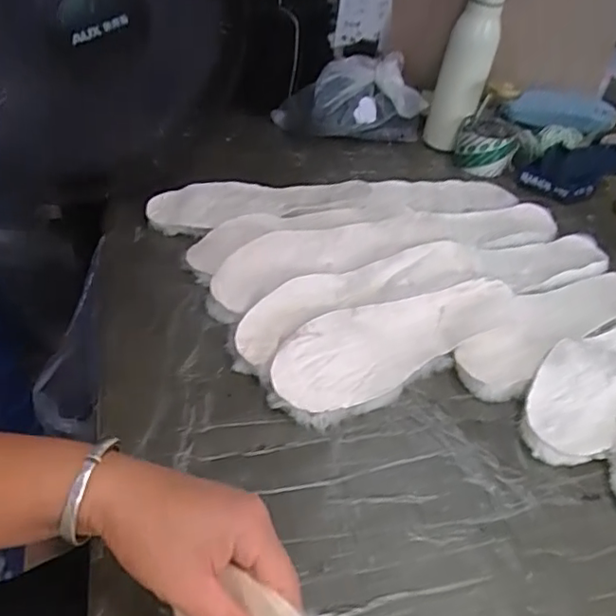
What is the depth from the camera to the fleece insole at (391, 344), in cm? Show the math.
Edges: (271, 384), (513, 295)
Physical size across the view ≈ 24.4 cm
Apparent size = √((513 − 271)² + (384 − 295)²) = 258 px
Focal length ≈ 590 px
Distance from the camera = focal length × physical size / apparent size = 590 × 24.4 / 258 = 55.8 cm
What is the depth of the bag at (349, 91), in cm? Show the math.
Edges: (272, 110), (424, 110)
Physical size across the view ≈ 23.4 cm
Apparent size = 424 − 272 = 152 px
Distance from the camera = focal length × physical size / apparent size = 590 × 23.4 / 152 = 90.8 cm
